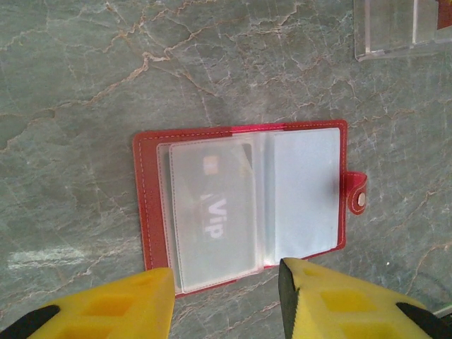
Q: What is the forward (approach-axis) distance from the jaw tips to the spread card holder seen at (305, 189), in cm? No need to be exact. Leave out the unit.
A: 10
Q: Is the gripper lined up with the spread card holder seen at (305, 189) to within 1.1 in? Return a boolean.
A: False
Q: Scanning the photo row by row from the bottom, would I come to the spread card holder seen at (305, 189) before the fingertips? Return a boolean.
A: False
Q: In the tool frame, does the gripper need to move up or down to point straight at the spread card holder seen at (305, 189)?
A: down
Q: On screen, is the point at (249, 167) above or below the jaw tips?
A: Above
